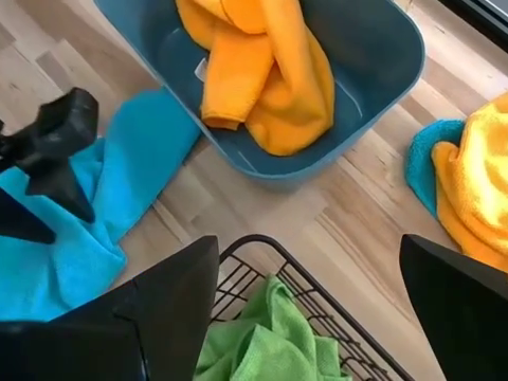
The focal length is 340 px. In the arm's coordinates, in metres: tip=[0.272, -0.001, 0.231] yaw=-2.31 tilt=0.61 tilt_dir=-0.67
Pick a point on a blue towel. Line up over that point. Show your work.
Blue towel: at (36, 278)
Spot straight below the gripper: (305, 269)
Gap right in the image: about -0.250 m
Gap up in the image: about -0.010 m
Image right, in the arm's axes = (cos(yaw), sin(yaw)) = (cos(-2.31), sin(-2.31)) = (-0.674, -0.739)
Image up, in the arm's axes = (-sin(yaw), cos(yaw)) = (0.739, -0.674)
Move = gap right * image right + gap up * image up = -0.250 * (-0.674, -0.739) + (-0.010) * (0.739, -0.674) = (0.161, 0.191) m
Goal = tip + move = (0.272, -0.001) + (0.161, 0.191) = (0.433, 0.190) m
Distance to move = sqrt(0.161^2 + 0.191^2) = 0.250 m
Already lined up (within 0.02 m)? 0.250 >= 0.02, so no
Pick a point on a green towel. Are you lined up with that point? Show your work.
Green towel: at (261, 347)
Spot straight below the gripper: (305, 269)
Gap right in the image: about -0.034 m
Gap up in the image: about -0.059 m
Image right, in the arm's axes = (cos(yaw), sin(yaw)) = (cos(-2.31), sin(-2.31)) = (-0.674, -0.739)
Image up, in the arm's axes = (-sin(yaw), cos(yaw)) = (0.739, -0.674)
Move = gap right * image right + gap up * image up = -0.034 * (-0.674, -0.739) + (-0.059) * (0.739, -0.674) = (-0.021, 0.065) m
Goal = tip + move = (0.272, -0.001) + (-0.021, 0.065) = (0.251, 0.064) m
Distance to move = sqrt((-0.021)^2 + 0.065^2) = 0.068 m
Lined up (within 0.02 m)? 0.068 >= 0.02, so no
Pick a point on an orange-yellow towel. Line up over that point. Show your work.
Orange-yellow towel: at (269, 80)
Spot straight below the gripper: (305, 269)
Gap right in the image: about -0.034 m
Gap up in the image: about 0.192 m
Image right, in the arm's axes = (cos(yaw), sin(yaw)) = (cos(-2.31), sin(-2.31)) = (-0.674, -0.739)
Image up, in the arm's axes = (-sin(yaw), cos(yaw)) = (0.739, -0.674)
Move = gap right * image right + gap up * image up = -0.034 * (-0.674, -0.739) + 0.192 * (0.739, -0.674) = (0.165, -0.104) m
Goal = tip + move = (0.272, -0.001) + (0.165, -0.104) = (0.437, -0.105) m
Distance to move = sqrt(0.165^2 + (-0.104)^2) = 0.195 m
Already lined up (within 0.02 m)? 0.195 >= 0.02, so no
